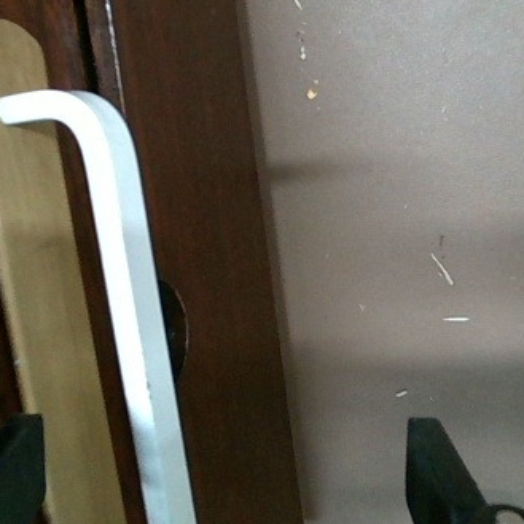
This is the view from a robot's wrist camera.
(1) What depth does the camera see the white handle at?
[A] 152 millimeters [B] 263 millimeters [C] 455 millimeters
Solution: A
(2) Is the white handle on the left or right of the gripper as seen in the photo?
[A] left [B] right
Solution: A
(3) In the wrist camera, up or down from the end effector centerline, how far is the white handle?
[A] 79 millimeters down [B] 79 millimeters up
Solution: B
